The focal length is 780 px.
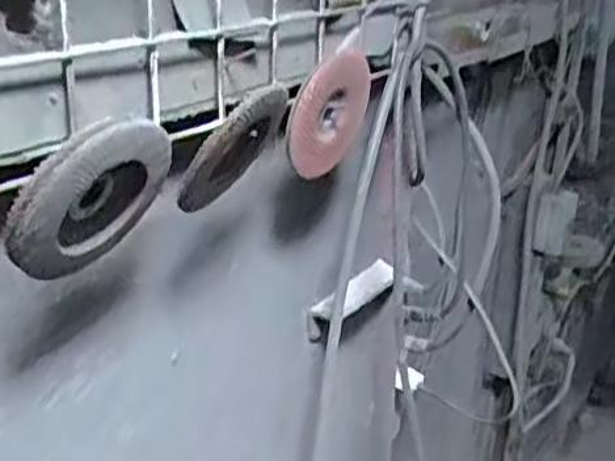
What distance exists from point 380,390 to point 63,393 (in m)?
0.43

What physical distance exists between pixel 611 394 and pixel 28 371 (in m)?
1.76

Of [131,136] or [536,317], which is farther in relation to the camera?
[536,317]

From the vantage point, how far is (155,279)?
0.54 metres

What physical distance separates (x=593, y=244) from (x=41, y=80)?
1281 mm

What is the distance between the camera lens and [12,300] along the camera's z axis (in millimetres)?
438

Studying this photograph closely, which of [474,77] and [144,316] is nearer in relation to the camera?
[144,316]

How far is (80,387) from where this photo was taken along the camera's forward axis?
1.681ft

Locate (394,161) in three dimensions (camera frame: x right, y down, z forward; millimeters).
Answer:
(78, -62, 697)

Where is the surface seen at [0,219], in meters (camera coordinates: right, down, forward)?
(-0.142, -0.005, 0.362)

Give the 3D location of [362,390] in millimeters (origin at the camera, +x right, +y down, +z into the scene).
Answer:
(60, 176, 849)

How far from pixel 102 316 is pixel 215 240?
0.361ft

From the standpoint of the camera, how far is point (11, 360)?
17.90 inches

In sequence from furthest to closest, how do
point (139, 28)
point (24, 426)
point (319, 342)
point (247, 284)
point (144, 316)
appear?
point (319, 342)
point (247, 284)
point (144, 316)
point (24, 426)
point (139, 28)

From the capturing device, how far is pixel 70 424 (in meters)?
0.52

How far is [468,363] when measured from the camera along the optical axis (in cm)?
134.5

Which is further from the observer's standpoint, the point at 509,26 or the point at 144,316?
the point at 509,26

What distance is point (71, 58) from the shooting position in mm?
376

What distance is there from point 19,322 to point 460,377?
104.3 centimetres

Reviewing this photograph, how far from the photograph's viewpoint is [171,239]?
0.53 meters

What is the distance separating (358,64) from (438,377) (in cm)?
89.8

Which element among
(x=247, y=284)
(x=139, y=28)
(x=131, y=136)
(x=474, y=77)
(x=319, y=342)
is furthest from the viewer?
(x=474, y=77)

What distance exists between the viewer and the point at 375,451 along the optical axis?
0.90 metres
